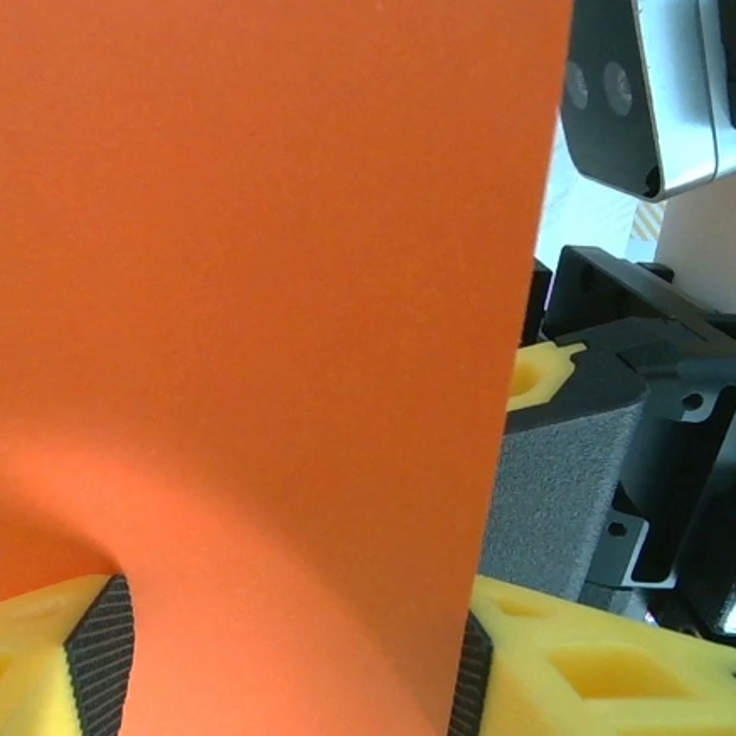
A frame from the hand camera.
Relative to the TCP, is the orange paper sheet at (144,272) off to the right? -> no
